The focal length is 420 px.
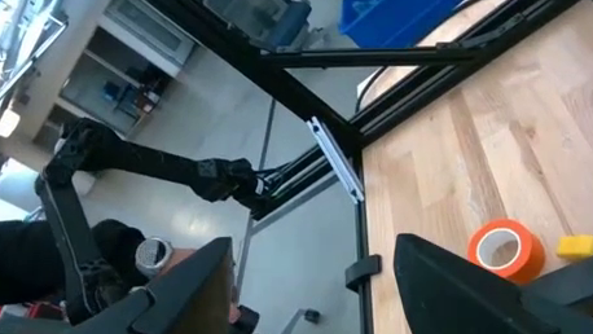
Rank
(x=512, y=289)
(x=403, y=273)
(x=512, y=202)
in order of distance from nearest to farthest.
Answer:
(x=512, y=289) < (x=403, y=273) < (x=512, y=202)

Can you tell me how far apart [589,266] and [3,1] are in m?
5.724

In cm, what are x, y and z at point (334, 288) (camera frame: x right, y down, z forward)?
(16.5, 53.2, 182.7)

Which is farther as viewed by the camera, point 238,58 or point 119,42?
point 119,42

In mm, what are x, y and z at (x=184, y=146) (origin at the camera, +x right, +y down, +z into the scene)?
(-1351, -239, 4960)

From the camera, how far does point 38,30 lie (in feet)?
15.438

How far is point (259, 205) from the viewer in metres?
0.841

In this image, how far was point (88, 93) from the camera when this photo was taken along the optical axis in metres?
5.266

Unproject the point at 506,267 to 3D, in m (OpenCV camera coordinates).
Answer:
(0.192, 0.092, 0.388)

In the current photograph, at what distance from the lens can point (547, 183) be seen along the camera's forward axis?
0.432m

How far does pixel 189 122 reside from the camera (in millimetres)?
5081

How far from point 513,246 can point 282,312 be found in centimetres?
173.5

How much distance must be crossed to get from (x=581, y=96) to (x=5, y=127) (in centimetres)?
600.7

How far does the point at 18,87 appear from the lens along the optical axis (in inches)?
194.81

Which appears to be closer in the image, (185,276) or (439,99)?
(185,276)

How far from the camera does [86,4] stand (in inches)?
192.32

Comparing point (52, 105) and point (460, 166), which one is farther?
point (52, 105)

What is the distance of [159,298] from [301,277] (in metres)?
2.055

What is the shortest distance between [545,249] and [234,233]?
2.574 metres

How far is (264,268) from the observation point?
2.352 metres

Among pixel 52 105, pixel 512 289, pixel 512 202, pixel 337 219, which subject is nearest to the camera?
pixel 512 289

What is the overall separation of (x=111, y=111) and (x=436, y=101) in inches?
215.74

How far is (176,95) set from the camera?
5675 mm
